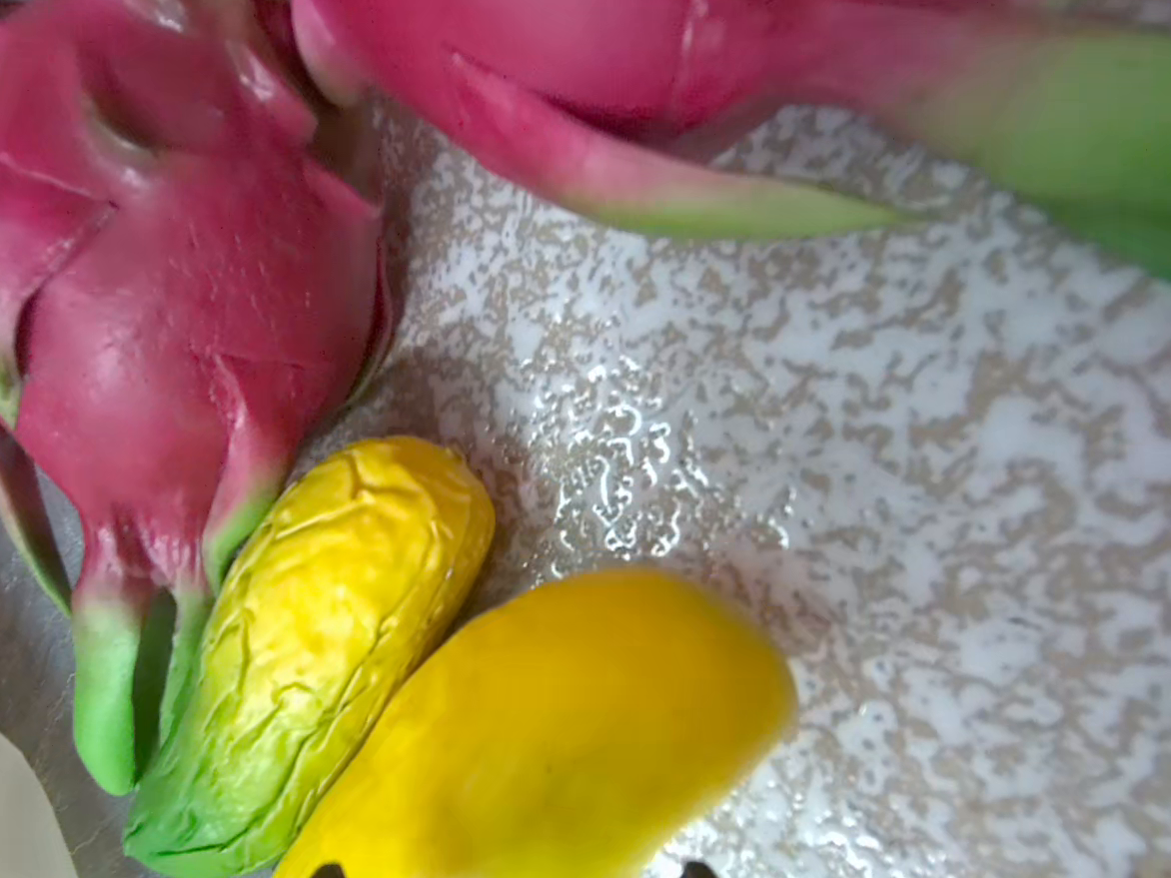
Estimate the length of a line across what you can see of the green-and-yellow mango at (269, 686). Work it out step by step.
Actual size: about 11.4 cm
Edges: (141, 861), (444, 447)
Apparent size = sqrt((444 - 141)^2 + (861 - 447)^2) = 513 px
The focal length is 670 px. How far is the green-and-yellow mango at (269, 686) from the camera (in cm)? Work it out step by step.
Distance = focal length * actual size / apparent size = 670 * 11.4 / 513 = 14.9 cm
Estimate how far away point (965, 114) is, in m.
0.083
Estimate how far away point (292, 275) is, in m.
0.126
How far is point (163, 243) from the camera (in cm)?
11.1
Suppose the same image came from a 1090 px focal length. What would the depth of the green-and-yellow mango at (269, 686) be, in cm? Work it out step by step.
Distance = focal length * actual size / apparent size = 1090 * 11.4 / 513 = 24.2 cm
